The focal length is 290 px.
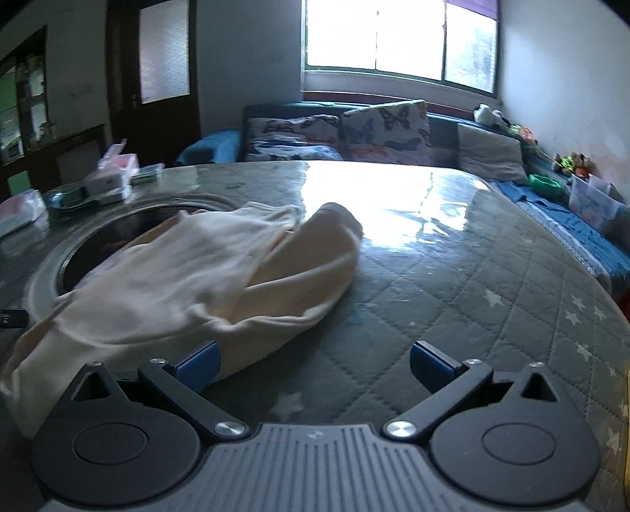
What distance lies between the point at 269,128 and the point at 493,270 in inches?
73.23

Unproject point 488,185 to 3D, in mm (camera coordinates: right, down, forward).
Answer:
(375, -189, 535)

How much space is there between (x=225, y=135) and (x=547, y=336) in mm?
1863

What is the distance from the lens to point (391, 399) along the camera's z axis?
162mm

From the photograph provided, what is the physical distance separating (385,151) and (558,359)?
1880mm

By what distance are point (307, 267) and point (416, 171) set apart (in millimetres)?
448

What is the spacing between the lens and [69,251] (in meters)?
0.305

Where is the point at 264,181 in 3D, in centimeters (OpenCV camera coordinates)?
(-8.9, -15.7, 48.0)

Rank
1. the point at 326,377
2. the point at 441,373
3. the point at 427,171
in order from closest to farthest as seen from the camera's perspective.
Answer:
the point at 441,373 → the point at 326,377 → the point at 427,171

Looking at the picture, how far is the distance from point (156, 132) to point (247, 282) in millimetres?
2628

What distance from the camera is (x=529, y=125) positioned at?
1.915 m

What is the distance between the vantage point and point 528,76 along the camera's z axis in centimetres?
171.9

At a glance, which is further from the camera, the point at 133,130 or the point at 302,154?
the point at 133,130

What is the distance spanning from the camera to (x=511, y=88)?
203.8 cm

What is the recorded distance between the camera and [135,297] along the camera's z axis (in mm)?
178

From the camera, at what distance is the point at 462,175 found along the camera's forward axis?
56.9cm

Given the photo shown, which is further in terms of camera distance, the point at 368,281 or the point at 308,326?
the point at 368,281

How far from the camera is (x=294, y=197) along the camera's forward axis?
0.417m

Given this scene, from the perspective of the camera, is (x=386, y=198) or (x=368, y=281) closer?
(x=368, y=281)

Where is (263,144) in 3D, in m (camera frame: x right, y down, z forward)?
(-0.333, -0.817, 1.719)

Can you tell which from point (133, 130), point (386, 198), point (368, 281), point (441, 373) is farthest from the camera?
point (133, 130)

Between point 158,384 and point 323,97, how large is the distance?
2.525 metres

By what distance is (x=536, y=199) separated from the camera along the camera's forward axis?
1.455 metres
